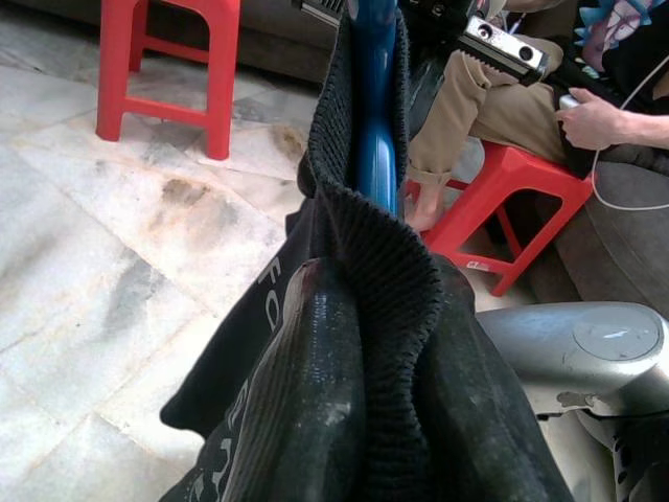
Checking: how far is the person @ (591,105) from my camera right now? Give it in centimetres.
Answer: 82 centimetres
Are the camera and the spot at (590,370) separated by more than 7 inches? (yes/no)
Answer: yes
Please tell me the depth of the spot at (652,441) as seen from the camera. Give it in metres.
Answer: 0.26 metres
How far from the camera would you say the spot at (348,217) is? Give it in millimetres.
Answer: 70 millimetres
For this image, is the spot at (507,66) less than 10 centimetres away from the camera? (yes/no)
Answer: no
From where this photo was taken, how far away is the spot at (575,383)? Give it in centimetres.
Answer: 28 centimetres
